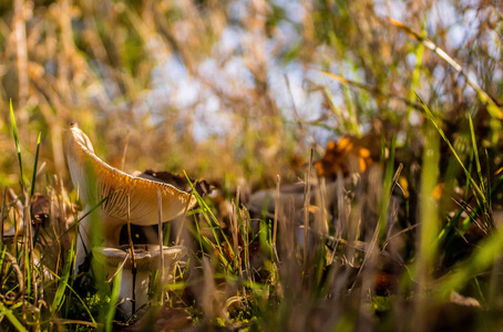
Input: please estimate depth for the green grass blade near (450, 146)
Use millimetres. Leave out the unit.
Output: 316
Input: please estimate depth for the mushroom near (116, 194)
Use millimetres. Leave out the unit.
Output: 358
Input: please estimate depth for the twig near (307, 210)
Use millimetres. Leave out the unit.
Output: 323
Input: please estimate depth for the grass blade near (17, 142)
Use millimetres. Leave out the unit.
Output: 331
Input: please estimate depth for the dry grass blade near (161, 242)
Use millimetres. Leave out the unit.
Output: 307
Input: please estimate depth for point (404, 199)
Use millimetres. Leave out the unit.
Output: 431
